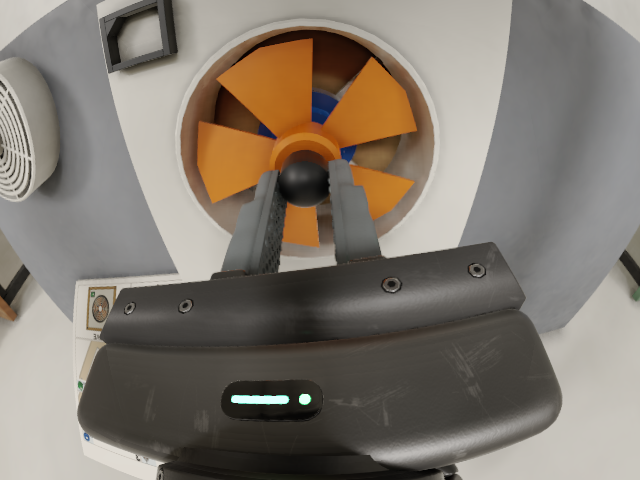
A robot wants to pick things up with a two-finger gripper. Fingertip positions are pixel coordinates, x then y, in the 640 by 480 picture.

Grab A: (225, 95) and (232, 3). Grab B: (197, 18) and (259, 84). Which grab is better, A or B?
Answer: B

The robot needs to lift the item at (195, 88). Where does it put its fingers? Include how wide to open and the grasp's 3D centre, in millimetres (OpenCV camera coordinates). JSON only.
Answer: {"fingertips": [[326, 3], [333, 52]], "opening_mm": 26, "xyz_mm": [5, -104, 113]}

